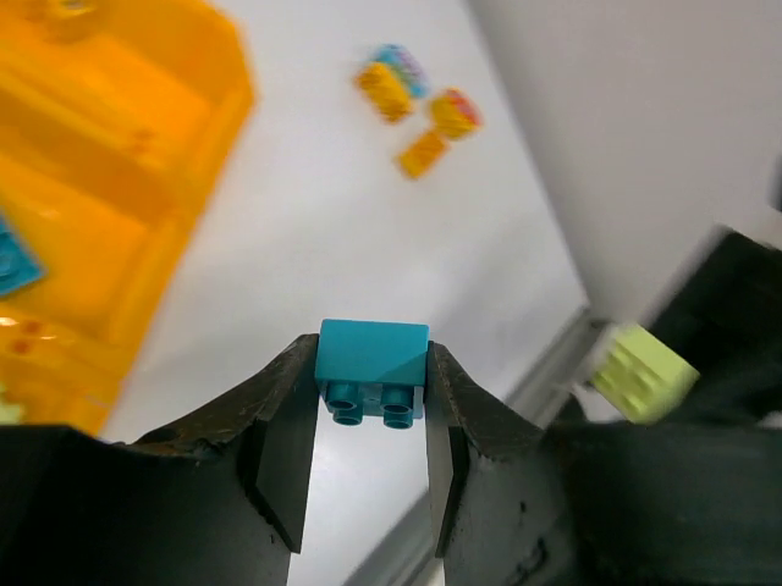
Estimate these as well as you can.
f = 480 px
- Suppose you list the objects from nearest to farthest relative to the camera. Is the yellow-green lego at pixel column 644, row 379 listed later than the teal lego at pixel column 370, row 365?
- Yes
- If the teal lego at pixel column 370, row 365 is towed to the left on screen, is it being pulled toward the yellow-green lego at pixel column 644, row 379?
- No
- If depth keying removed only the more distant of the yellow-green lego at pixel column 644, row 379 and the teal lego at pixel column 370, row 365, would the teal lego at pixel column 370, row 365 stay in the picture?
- Yes
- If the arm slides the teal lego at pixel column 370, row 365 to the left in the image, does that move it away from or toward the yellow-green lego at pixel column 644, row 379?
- Away from
